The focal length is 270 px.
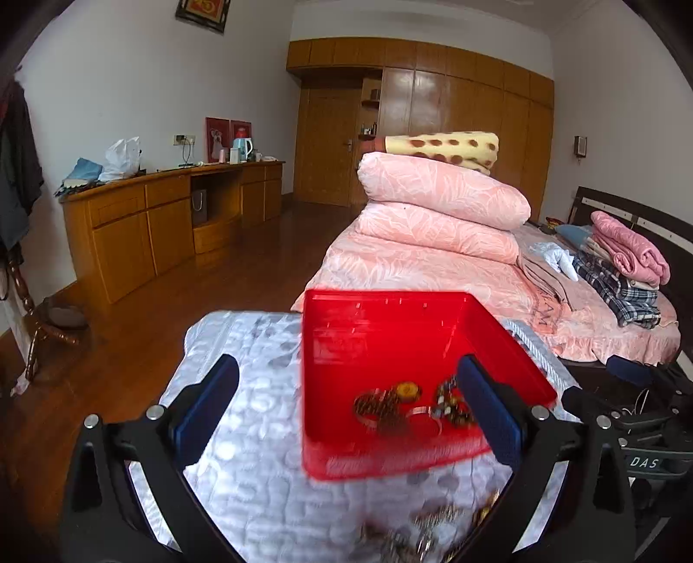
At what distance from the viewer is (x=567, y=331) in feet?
2.22

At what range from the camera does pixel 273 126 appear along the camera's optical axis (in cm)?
294.4

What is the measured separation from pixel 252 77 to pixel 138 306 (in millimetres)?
2670

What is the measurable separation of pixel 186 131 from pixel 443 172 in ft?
6.79

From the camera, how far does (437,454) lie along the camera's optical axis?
0.571 ft

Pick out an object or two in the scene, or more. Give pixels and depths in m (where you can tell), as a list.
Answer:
- multicoloured bead bracelet (451, 401)
- red tray (390, 321): 0.381 m
- wooden cabinet (165, 217): 1.260 m

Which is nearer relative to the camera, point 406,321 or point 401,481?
point 401,481

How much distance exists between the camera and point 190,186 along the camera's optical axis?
1446 mm

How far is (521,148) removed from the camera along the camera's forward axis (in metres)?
2.52

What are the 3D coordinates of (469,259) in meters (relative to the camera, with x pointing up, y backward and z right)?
(0.089, -0.872, 0.427)

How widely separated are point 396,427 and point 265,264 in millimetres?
1629

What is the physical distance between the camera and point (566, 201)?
2.12 m

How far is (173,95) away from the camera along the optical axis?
1335 millimetres

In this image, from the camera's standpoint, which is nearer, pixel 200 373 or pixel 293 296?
pixel 200 373

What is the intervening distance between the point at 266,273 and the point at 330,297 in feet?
4.40

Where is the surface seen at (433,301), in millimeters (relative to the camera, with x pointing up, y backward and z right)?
(-25, -378, 124)

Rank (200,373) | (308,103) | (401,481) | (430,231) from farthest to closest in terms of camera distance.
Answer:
(308,103), (430,231), (200,373), (401,481)

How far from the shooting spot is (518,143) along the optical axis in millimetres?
2511
